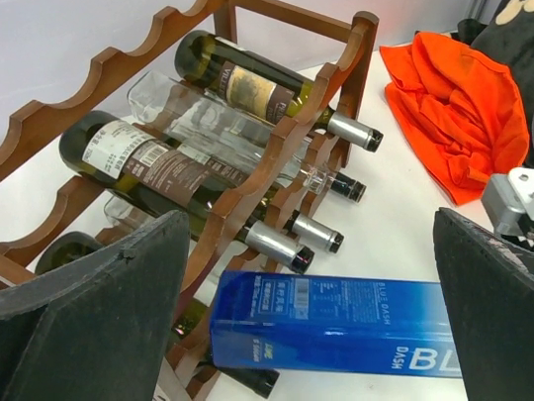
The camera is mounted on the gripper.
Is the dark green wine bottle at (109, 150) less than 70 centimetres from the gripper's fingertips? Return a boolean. True
